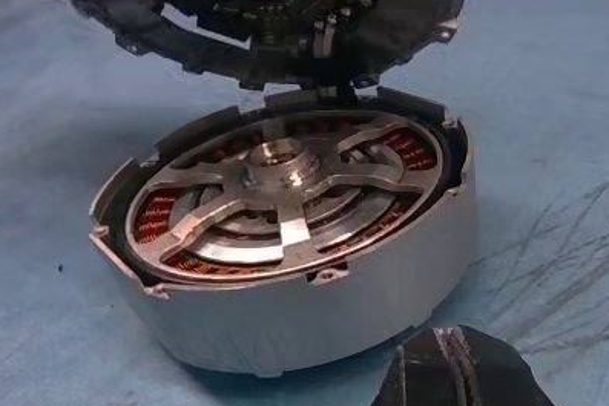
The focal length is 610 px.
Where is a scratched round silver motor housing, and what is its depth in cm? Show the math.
Pixel: (289, 233)
Edge pixels: (117, 278), (472, 184)
Span in the image = √((472 − 117)² + (278 − 184)²) = 367 px
Real span ≈ 7.7 cm
Distance from the camera = focal length × real span ÷ span in the image = 610 × 7.7 ÷ 367 = 12.8 cm
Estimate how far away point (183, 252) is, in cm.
13.2
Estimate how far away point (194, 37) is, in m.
0.173
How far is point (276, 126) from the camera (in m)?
0.179
